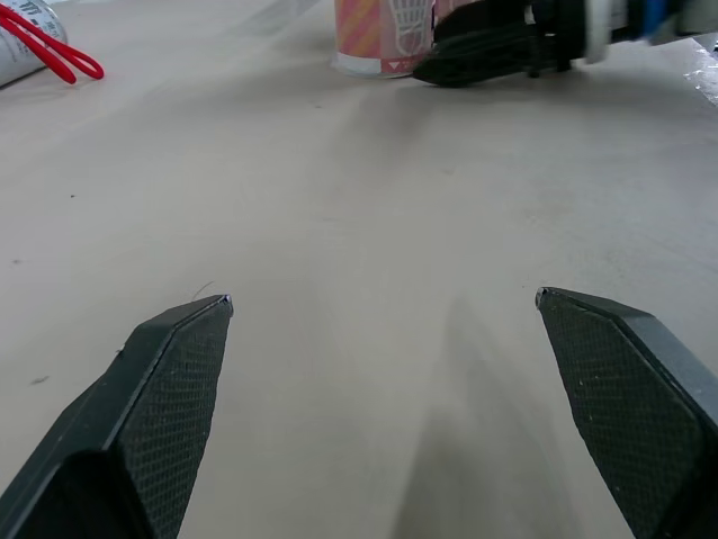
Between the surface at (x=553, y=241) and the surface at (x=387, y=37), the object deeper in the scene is the surface at (x=387, y=37).
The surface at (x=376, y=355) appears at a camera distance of 5 inches.
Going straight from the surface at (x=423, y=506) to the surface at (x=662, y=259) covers 5 inches.
